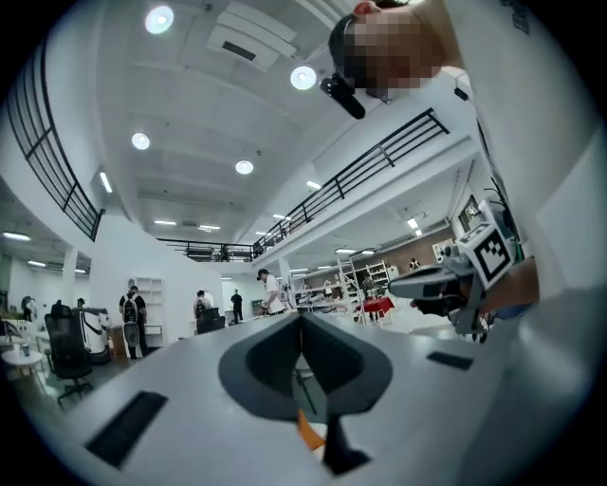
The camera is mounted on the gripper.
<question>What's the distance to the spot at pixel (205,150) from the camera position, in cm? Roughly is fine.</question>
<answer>Around 389 cm.</answer>
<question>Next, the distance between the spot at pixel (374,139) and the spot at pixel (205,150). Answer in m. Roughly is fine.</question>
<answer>Around 5.27 m.</answer>
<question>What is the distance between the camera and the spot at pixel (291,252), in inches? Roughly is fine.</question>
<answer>I'd estimate 169 in.</answer>
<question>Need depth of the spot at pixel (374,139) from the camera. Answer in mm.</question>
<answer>Close to 2782 mm.</answer>
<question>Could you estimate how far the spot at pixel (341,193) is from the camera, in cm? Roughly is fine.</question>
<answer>320 cm, roughly.</answer>
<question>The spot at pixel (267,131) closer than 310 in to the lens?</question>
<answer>yep</answer>
